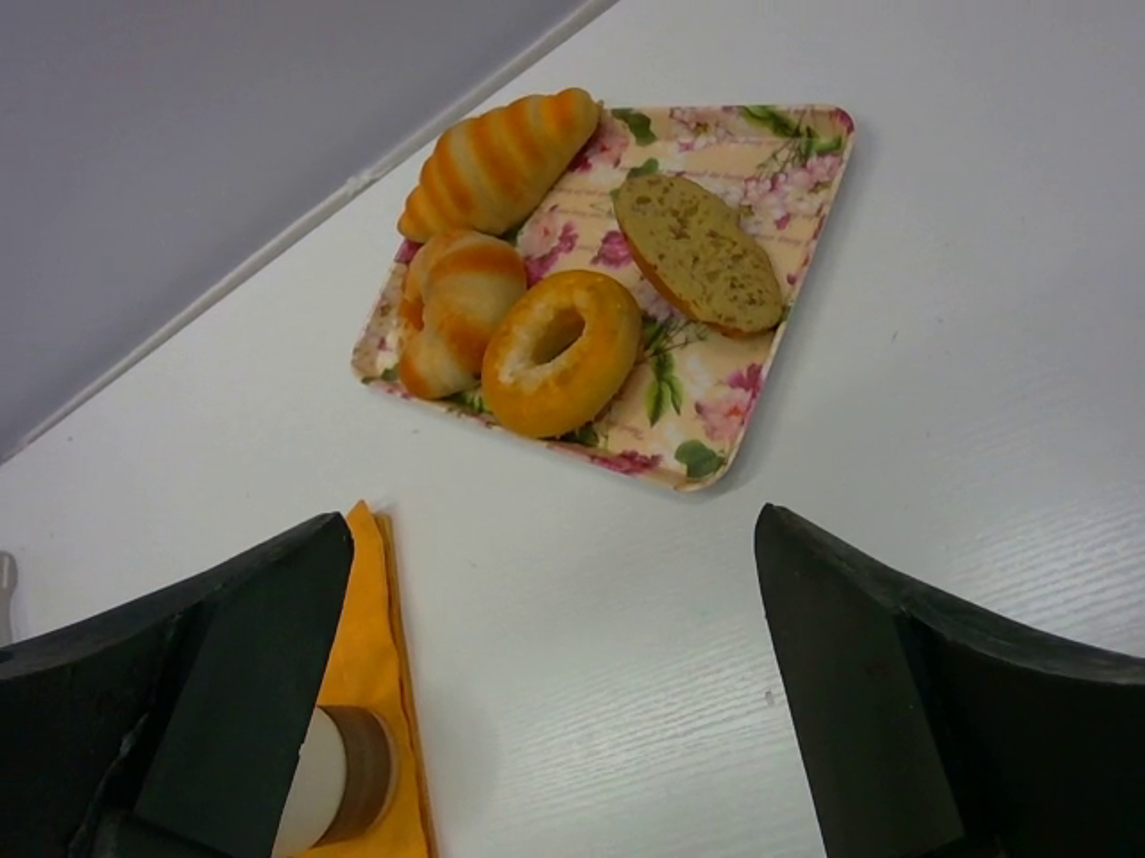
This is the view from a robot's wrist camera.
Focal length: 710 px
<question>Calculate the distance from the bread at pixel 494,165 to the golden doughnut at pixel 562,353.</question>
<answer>14.6 cm</answer>
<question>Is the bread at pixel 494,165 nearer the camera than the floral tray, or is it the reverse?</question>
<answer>The floral tray</answer>
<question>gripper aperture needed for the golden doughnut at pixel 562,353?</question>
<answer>9.4 cm</answer>
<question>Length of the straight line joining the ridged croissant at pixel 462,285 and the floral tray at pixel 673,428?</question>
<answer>14.8 cm</answer>
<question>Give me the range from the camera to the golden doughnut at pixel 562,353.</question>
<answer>36.4 cm</answer>
